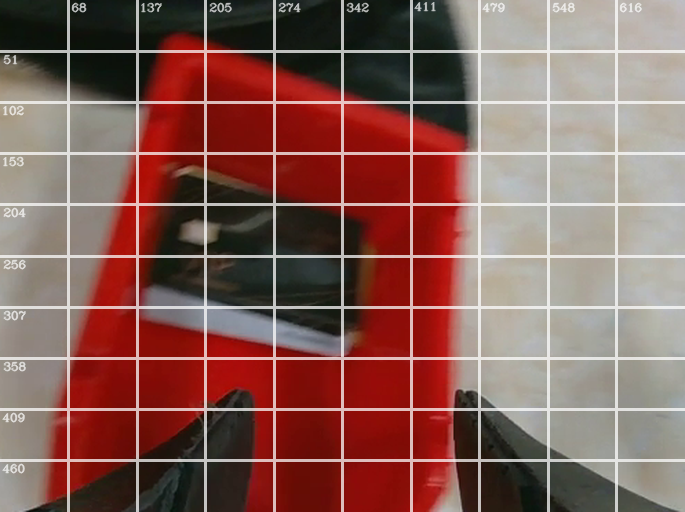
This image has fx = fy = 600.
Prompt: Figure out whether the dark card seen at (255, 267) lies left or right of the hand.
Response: left

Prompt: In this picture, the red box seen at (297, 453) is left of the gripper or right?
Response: left

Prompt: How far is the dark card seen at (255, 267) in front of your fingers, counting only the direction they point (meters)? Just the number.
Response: 0.101

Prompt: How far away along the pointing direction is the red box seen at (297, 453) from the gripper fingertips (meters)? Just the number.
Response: 0.042

